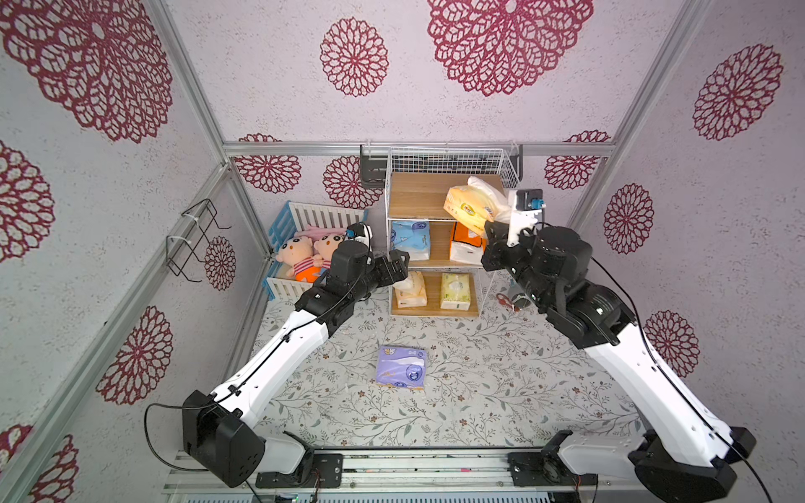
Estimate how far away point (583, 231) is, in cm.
116.8
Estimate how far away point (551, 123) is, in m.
0.913
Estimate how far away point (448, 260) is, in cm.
85.8
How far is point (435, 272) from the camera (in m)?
1.163
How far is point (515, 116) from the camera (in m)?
0.902
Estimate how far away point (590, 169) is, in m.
1.039
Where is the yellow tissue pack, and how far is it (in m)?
(476, 203), 0.613 m
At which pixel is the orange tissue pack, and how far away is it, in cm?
(462, 250), 80.7 cm
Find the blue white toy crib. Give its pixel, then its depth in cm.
(308, 215), 112.0 cm
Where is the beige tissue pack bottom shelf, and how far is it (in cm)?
(411, 292), 103.1 cm
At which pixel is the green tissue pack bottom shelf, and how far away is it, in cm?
(455, 288), 103.2 cm
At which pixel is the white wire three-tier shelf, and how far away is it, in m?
(443, 203), 0.678 m
